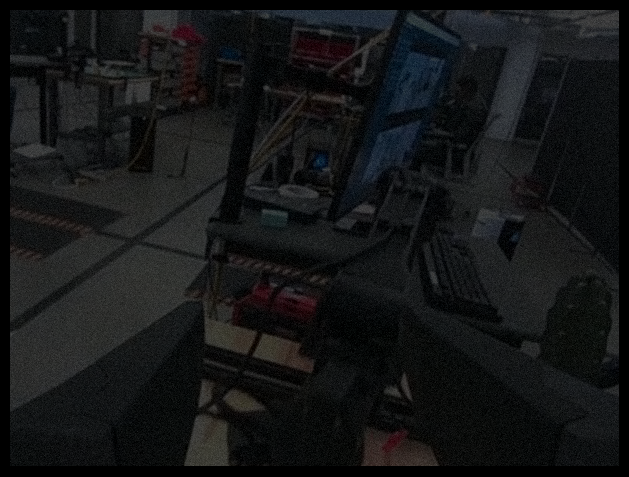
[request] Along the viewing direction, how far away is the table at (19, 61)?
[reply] 3.61 m
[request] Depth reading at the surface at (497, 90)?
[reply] 5.27 m
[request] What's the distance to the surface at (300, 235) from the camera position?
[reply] 1.12 m
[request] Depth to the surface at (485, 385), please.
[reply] 0.08 m
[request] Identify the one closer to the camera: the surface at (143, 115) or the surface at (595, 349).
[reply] The surface at (595, 349)
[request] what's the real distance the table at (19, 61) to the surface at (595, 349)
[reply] 4.30 m
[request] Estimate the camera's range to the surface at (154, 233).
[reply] 3.37 m
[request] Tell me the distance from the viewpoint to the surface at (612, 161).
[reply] 4.16 m
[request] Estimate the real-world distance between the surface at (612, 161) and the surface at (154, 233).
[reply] 3.64 m
